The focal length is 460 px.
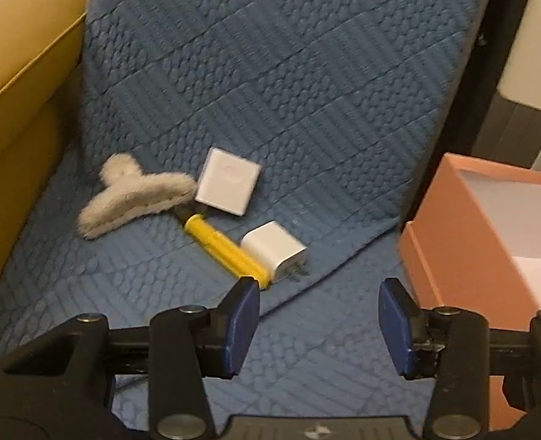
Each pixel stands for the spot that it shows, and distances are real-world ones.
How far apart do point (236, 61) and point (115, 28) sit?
0.127 metres

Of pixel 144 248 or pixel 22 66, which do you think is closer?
pixel 22 66

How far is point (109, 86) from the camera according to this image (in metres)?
0.437

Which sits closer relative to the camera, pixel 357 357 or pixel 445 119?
pixel 357 357

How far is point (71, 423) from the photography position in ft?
0.200

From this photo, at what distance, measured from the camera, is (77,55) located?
16.55 inches

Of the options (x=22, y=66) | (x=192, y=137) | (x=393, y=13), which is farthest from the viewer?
(x=192, y=137)

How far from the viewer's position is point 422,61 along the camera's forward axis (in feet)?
1.394

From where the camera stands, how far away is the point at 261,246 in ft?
1.410

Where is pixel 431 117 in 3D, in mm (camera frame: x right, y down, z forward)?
(167, -106, 456)

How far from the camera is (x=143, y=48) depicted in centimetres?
42.2

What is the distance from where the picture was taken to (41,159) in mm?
410

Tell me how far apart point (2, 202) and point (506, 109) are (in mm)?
512

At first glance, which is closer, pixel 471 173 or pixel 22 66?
pixel 22 66

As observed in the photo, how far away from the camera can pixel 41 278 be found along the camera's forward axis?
0.366 metres

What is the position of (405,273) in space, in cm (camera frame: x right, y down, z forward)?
(14.2, 5.9, 48.0)

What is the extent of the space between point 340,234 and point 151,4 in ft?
1.019

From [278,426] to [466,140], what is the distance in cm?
45.8

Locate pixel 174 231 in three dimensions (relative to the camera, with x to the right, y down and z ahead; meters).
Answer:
(-0.095, 0.012, 0.453)

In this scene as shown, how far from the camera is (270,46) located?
428 mm

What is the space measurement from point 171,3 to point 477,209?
1.114 feet

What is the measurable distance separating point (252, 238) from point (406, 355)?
0.340m

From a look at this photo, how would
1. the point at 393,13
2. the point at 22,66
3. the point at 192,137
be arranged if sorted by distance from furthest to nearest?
the point at 192,137, the point at 393,13, the point at 22,66
